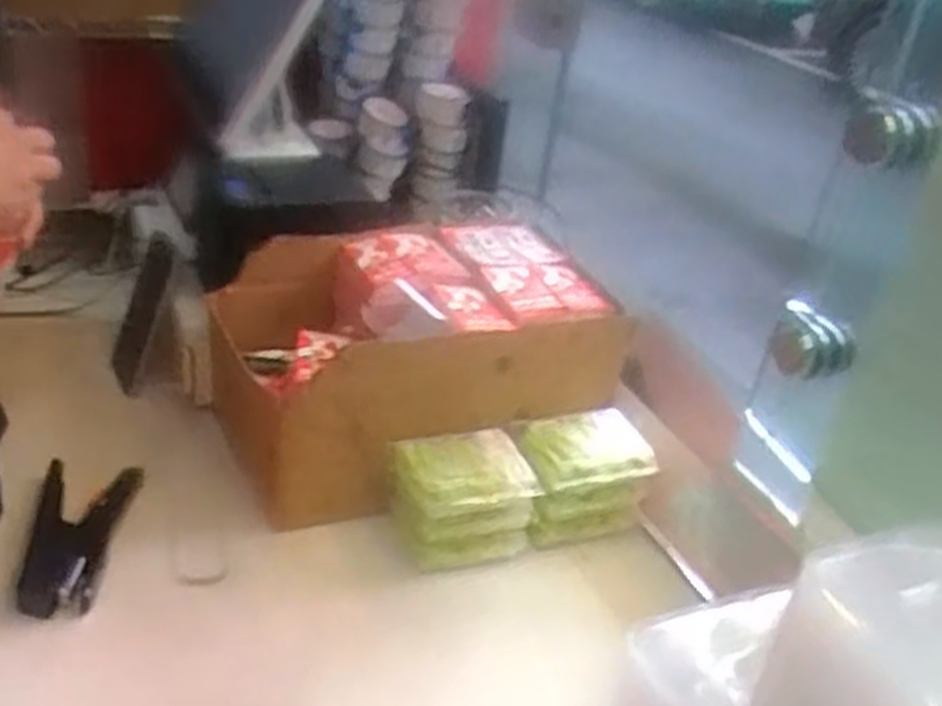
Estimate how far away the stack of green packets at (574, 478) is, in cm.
89.2
